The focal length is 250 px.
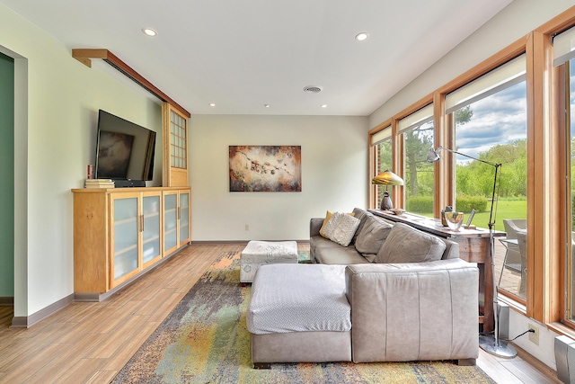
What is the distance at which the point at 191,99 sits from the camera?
421 cm

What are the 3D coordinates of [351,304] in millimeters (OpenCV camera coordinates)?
(414, 725, 1630)

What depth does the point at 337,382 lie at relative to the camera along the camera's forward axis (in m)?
1.51

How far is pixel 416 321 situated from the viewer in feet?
5.31

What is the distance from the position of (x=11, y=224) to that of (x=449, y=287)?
386cm

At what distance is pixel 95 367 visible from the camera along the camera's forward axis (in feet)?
5.49

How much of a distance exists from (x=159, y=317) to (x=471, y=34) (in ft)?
12.8

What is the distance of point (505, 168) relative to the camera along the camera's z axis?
2.14 m

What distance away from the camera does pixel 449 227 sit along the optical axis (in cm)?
226

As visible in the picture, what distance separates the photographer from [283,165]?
204 inches

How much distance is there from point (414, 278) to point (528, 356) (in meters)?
1.02

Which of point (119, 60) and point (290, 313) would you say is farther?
point (119, 60)

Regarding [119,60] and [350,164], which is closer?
[119,60]

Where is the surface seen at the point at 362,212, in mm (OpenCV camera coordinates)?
(1065, 293, 3588)

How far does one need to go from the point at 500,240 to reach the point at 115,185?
4.13 m

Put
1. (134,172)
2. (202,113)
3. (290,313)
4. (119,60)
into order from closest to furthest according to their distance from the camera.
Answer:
(290,313)
(119,60)
(134,172)
(202,113)

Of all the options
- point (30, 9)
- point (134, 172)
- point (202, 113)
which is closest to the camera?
point (30, 9)

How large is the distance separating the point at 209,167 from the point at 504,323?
190 inches

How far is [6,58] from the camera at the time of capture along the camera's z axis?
2.46 metres

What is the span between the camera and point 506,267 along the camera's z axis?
6.96 ft

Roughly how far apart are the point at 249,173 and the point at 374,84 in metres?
2.81

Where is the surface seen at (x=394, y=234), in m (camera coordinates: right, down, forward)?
(1.04, 0.41, 2.44)

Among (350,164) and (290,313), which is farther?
(350,164)
